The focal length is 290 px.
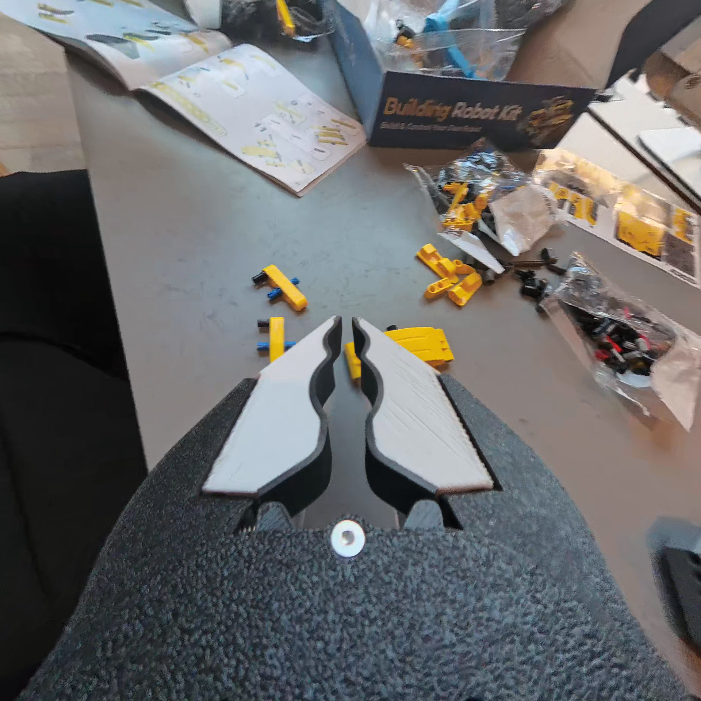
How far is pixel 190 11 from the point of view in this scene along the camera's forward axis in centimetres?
30.1

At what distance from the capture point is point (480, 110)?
277mm

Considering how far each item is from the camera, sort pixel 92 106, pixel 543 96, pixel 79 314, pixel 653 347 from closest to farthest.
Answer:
pixel 653 347
pixel 92 106
pixel 543 96
pixel 79 314

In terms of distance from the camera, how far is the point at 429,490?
6.4 cm

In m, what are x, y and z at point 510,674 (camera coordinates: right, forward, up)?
(0.021, 0.038, -0.042)

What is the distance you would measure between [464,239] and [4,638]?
1.278 ft

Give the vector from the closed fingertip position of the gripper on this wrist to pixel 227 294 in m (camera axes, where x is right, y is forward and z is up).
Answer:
(-0.081, 0.042, 0.023)

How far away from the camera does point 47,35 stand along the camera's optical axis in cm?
26.4

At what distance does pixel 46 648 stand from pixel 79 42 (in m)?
0.440

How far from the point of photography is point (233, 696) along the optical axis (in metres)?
0.036

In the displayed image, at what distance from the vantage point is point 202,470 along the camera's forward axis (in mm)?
67

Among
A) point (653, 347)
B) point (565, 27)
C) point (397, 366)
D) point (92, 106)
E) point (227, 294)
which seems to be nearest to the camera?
point (397, 366)

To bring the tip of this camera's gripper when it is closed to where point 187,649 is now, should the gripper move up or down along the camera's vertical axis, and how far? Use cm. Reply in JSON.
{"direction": "down", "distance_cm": 5.4}

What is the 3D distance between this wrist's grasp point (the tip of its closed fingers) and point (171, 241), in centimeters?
14.7

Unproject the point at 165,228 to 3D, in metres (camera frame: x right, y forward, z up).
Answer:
(-0.131, 0.207, 0.086)

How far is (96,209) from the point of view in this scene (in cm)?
20.4

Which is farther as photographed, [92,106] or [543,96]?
[543,96]

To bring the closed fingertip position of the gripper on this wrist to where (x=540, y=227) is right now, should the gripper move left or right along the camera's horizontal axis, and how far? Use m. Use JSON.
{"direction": "right", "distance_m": 0.159}

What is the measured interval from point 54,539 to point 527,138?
1.729 ft

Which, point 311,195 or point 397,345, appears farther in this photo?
point 311,195

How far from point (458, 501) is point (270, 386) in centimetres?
6.0

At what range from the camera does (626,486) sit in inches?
7.34

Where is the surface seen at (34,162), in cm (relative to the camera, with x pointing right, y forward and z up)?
(-112.4, 104.7, 67.0)

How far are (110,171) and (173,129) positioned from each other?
0.227 ft

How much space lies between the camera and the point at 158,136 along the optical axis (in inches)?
9.59

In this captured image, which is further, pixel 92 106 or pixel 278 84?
pixel 278 84

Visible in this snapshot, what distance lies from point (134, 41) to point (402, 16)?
0.269 metres
